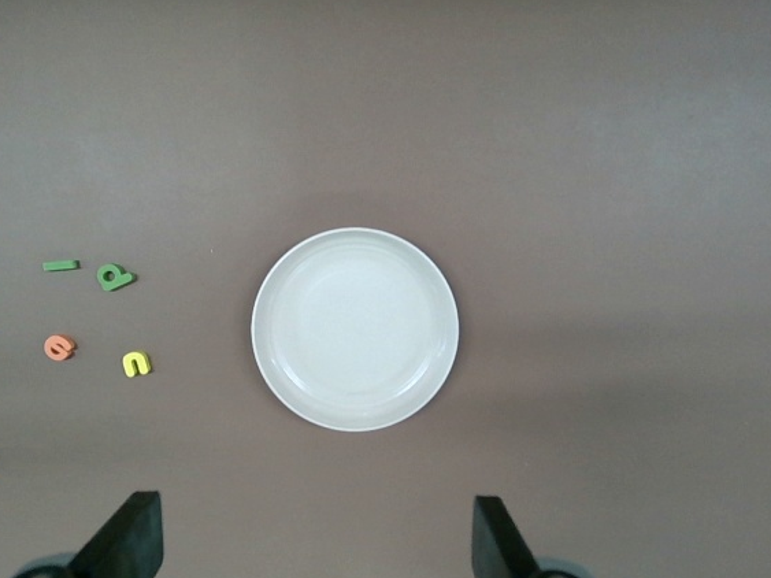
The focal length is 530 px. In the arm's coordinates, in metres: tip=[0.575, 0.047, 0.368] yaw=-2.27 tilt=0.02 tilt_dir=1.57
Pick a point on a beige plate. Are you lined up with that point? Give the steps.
Beige plate: at (355, 329)
Spot straight below the gripper: (348, 327)
Gap right in the picture: about 0.007 m
Gap up in the picture: about -0.002 m
Picture right, in the arm's axes = (cos(yaw), sin(yaw)) = (cos(-2.27), sin(-2.27)) = (-0.644, -0.765)
Picture up, in the arm's axes = (-sin(yaw), cos(yaw)) = (0.765, -0.644)
Move = gap right * picture right + gap up * picture up = 0.007 * (-0.644, -0.765) + (-0.002) * (0.765, -0.644) = (-0.006, -0.004) m
Target = tip + move = (0.575, 0.047) + (-0.006, -0.004) = (0.569, 0.043) m
Length of the move = sqrt((-0.006)^2 + (-0.004)^2) = 0.007 m
Lined up (within 0.02 m)? 0.007 < 0.02, so yes
